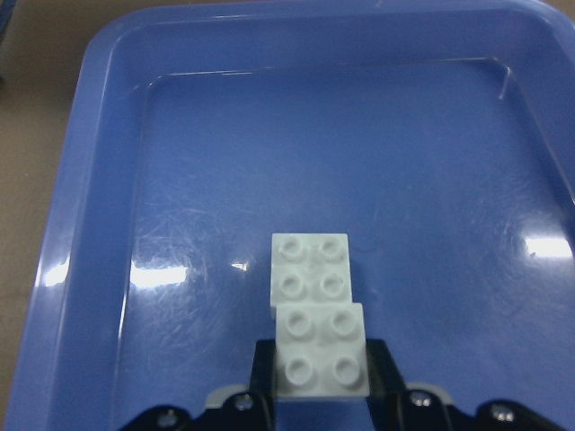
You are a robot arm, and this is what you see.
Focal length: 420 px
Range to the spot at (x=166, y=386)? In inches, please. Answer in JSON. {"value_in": 7}
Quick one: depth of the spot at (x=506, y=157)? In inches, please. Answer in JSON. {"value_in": 9}
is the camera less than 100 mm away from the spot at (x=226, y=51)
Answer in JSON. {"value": false}
